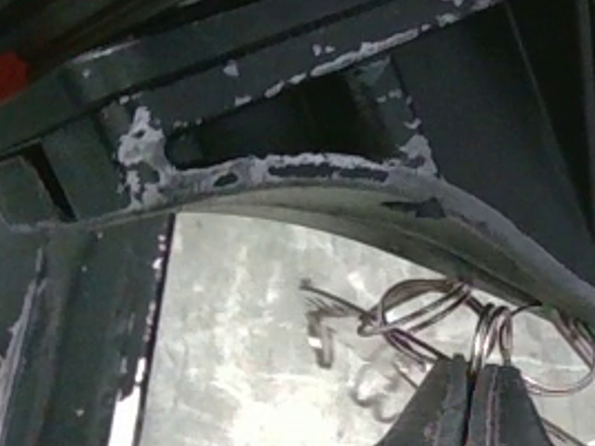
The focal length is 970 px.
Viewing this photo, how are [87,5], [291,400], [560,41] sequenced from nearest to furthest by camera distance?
1. [87,5]
2. [560,41]
3. [291,400]

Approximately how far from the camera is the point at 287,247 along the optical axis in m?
0.465

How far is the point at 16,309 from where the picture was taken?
0.491 metres

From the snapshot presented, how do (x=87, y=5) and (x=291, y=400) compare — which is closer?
(x=87, y=5)

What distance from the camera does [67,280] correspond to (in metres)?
0.494

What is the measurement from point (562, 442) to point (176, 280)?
0.200m

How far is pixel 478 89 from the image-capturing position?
14.4 cm

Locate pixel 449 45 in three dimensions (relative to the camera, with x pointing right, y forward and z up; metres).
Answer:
(0.022, 0.142, 0.026)

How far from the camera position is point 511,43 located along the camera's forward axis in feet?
0.493

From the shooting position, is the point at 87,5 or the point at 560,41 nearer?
the point at 87,5

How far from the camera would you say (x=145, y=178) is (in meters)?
0.105

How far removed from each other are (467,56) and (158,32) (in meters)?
0.053

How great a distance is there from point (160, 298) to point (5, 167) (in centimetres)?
34.4

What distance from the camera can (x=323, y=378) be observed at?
1.392ft

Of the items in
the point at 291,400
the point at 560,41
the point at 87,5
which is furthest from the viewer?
the point at 291,400

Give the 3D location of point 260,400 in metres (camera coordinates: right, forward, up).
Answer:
(-0.014, 0.429, -0.077)

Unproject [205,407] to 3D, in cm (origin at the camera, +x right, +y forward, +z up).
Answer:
(-3.8, 43.6, -8.1)

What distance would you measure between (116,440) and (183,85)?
360mm

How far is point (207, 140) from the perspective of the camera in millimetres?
114

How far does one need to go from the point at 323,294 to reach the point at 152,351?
0.083 metres

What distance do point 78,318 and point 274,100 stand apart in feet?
1.235

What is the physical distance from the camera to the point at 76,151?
0.374ft
